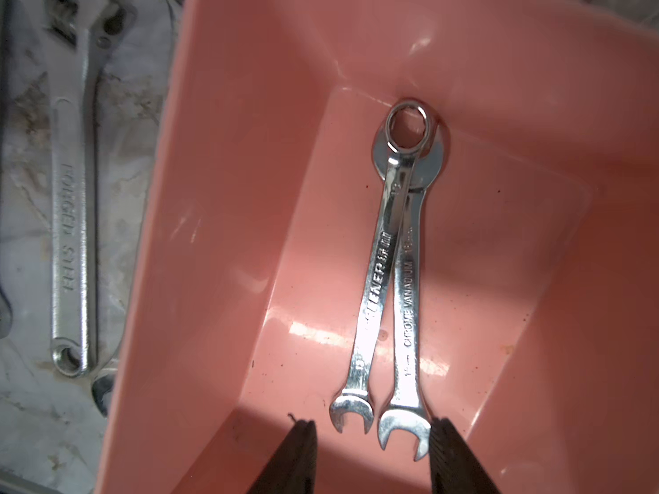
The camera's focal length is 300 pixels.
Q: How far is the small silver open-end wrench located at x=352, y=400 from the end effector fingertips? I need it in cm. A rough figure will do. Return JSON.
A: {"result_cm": 8}
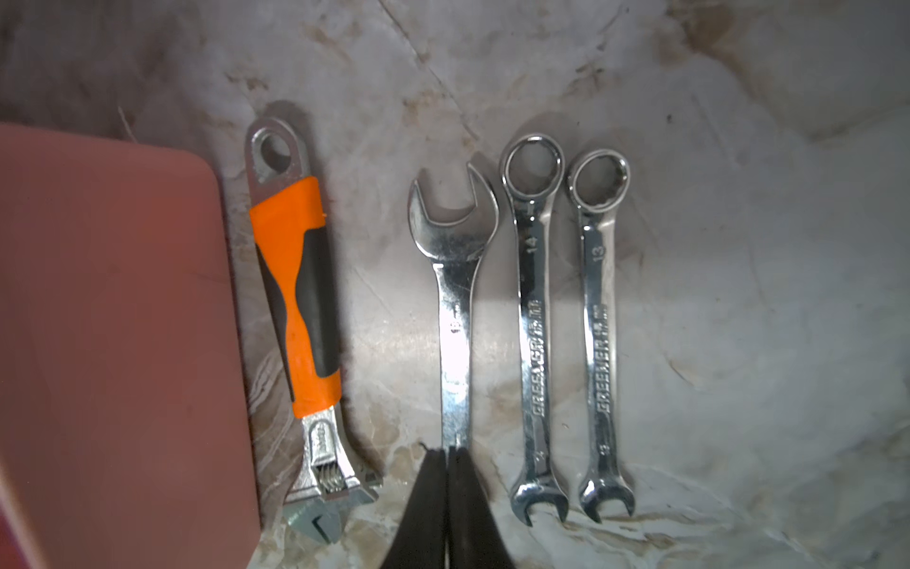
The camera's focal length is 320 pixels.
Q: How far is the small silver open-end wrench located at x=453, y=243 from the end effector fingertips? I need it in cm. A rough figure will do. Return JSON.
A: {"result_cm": 7}
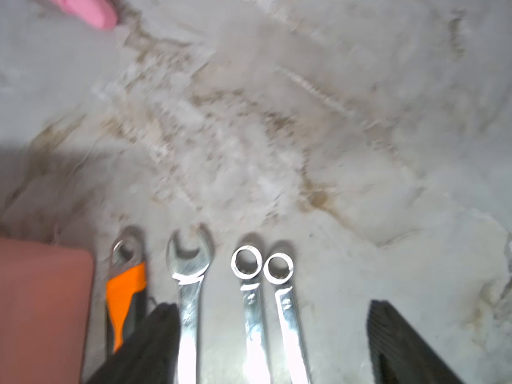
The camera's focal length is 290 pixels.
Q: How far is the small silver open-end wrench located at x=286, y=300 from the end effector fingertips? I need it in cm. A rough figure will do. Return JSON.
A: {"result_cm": 12}
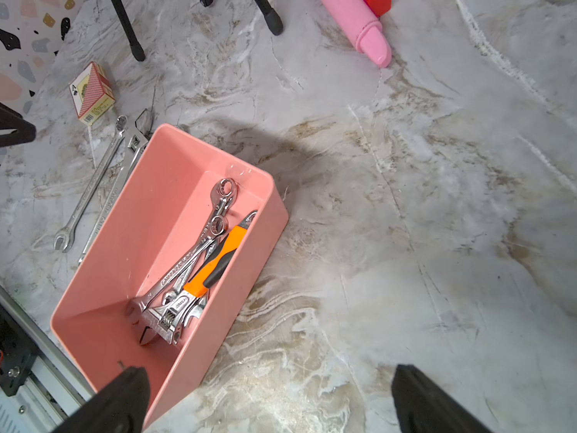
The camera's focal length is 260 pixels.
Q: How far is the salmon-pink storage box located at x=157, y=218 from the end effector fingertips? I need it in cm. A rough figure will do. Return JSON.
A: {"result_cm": 27}
